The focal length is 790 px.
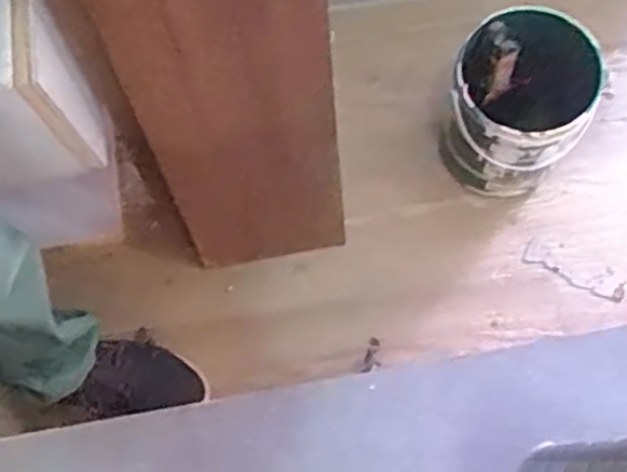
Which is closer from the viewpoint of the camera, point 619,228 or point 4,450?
point 4,450

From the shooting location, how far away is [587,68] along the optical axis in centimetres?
105.0

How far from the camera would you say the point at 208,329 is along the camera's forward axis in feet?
3.731

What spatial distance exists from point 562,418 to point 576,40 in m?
0.737

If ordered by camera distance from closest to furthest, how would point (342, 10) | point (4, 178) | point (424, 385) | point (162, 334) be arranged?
point (424, 385) < point (4, 178) < point (162, 334) < point (342, 10)

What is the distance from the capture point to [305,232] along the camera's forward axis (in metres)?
1.122

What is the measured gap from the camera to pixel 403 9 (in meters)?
1.355

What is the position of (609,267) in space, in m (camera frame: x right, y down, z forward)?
(0.435, 0.046, 1.167)

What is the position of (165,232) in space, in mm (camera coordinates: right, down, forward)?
(-217, -5, 1153)

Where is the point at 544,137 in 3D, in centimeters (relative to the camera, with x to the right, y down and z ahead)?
(28.7, -12.2, 98.4)

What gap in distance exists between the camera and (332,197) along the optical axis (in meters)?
1.029

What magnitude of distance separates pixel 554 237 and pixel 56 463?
90.4cm

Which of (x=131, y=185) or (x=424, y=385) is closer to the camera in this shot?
(x=424, y=385)

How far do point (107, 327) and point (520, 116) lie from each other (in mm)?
650

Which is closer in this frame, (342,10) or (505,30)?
(505,30)

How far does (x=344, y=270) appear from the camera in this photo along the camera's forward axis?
1159 mm

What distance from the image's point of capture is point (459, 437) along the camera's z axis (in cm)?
42.6

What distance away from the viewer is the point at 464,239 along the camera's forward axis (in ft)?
3.846

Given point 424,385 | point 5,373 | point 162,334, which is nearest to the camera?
point 424,385

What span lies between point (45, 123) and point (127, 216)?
49.9 cm

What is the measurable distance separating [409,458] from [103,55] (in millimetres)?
487

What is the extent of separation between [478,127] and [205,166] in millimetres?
366

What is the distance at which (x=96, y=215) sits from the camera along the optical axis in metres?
1.150
